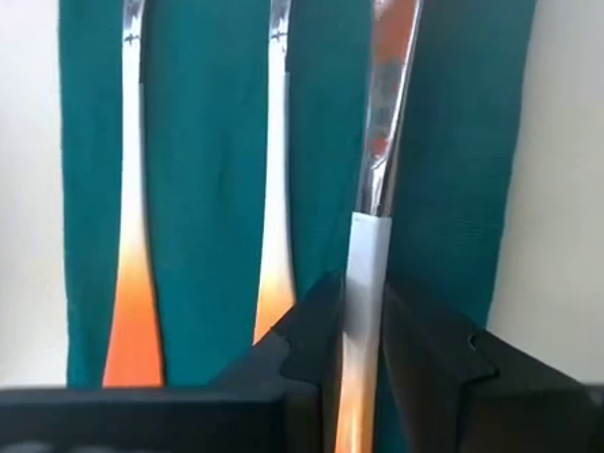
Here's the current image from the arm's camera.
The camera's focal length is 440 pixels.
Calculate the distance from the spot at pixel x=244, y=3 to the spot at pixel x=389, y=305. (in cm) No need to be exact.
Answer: 8
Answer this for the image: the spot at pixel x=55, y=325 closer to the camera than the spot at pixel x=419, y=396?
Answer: No.
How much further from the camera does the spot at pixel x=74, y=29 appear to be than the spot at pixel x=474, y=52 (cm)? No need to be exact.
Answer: 3
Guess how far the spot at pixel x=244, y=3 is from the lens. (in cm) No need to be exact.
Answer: 11
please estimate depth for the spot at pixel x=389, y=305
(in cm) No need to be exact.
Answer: 9
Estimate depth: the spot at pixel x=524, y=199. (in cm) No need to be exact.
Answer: 10
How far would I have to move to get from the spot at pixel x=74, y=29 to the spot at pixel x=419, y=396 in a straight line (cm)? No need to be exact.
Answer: 13
